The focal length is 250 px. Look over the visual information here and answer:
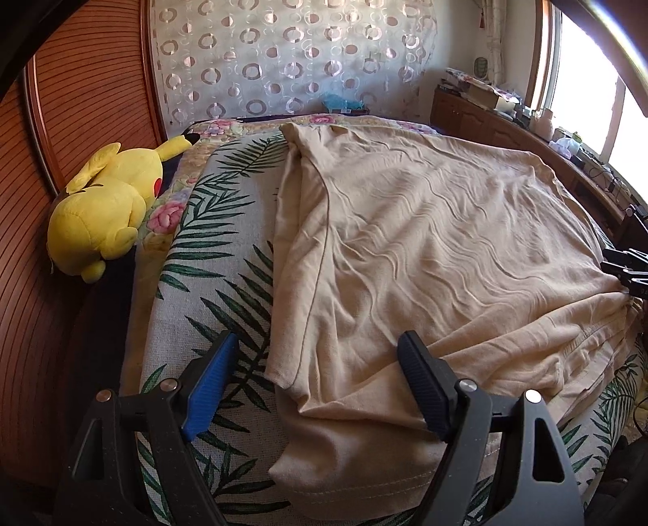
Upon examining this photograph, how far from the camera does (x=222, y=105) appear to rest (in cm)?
153.2

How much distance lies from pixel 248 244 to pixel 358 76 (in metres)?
2.075

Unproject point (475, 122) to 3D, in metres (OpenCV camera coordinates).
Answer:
(1.150, -1.096, 1.311)

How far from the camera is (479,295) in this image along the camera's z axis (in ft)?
0.445

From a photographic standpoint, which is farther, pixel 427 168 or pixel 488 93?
pixel 488 93

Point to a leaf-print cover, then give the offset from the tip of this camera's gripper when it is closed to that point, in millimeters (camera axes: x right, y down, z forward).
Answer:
(211, 251), offset (-73, -49, 30)

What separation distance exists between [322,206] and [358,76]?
2.043 meters

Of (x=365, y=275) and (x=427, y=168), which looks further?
(x=427, y=168)

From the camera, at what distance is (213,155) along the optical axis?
0.870 feet

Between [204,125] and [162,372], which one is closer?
[162,372]

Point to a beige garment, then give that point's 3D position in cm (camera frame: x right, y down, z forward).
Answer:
(425, 251), at (7.3, -1.4, 15.8)

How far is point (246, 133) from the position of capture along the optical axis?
3.443 feet

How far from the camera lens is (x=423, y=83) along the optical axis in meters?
1.550

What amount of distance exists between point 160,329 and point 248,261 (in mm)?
70

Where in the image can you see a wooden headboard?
(81, 101)

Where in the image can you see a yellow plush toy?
(105,211)

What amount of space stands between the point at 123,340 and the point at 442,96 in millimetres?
2491

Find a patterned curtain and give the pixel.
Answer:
[284, 53]

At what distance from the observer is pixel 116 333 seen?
0.348 metres

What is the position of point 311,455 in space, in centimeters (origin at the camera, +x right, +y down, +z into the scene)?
(-0.3, 7.4, 8.1)

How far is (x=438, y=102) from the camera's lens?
163.9 cm

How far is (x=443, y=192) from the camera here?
0.213 meters
